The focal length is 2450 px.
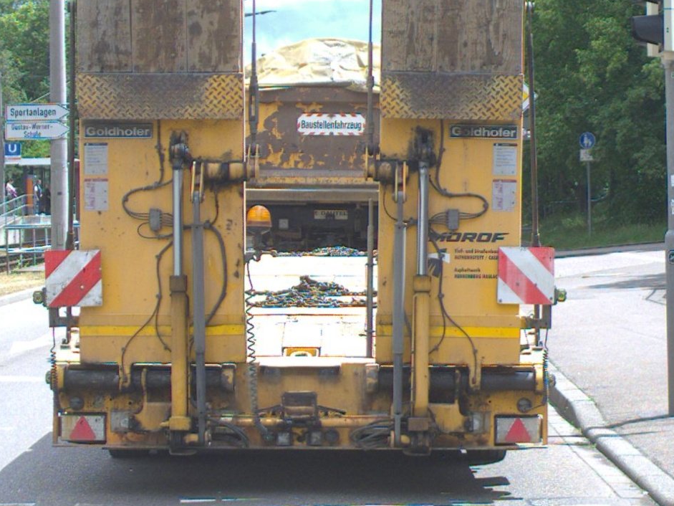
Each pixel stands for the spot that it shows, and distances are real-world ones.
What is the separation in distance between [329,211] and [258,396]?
11.7 metres

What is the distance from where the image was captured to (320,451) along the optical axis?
12213mm

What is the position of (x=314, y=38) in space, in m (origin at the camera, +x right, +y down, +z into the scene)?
(-0.21, -2.03, 23.44)

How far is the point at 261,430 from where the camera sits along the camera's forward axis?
12135 millimetres

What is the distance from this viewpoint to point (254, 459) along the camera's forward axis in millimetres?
12171

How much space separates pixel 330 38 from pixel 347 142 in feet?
3.45

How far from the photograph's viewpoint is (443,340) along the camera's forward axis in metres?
11.8

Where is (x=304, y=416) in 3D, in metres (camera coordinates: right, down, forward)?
(-0.16, 0.81, 12.26)

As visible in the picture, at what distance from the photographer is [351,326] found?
43.1ft

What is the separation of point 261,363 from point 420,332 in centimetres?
84

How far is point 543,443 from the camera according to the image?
568 inches

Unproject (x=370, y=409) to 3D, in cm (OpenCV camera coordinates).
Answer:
(17, 77, 1218)

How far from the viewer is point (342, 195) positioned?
2291 centimetres

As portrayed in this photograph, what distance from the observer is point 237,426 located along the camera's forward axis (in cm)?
1212

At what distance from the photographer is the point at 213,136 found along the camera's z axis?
12.1m
